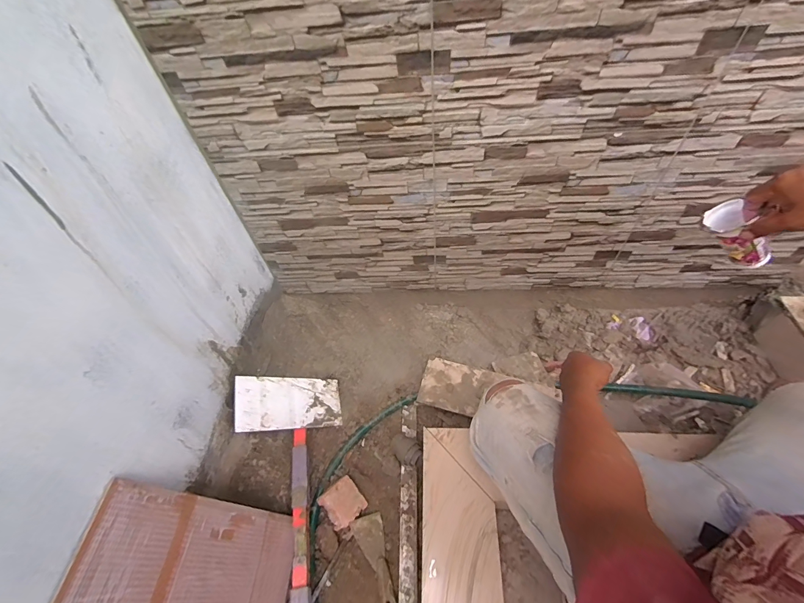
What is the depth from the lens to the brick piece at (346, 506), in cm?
71.8
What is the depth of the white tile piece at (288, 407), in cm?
77.2
